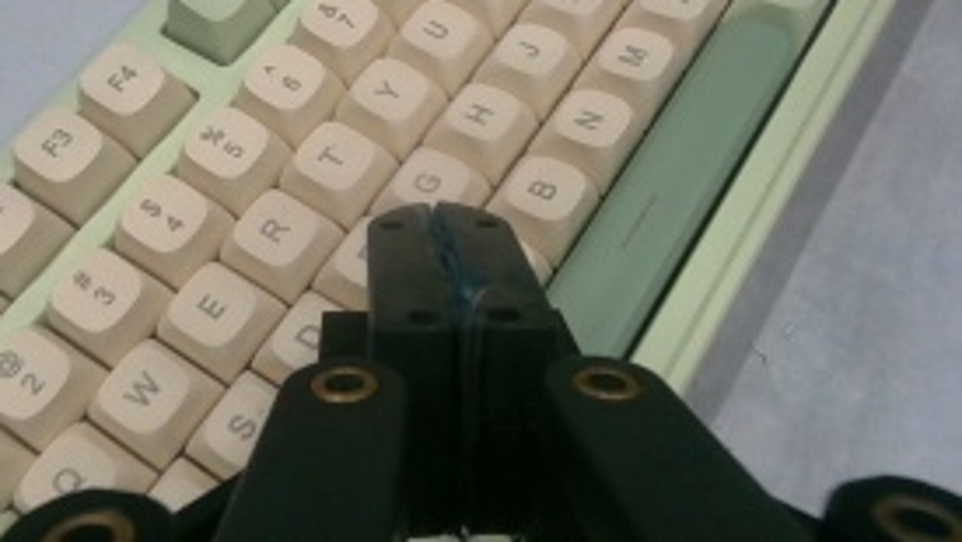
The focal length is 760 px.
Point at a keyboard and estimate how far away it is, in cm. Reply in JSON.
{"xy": [568, 64], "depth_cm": 15.6}
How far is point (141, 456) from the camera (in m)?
0.129
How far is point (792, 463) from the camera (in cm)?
14.5
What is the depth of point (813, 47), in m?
0.160
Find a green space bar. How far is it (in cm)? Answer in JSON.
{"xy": [631, 250], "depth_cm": 13.6}
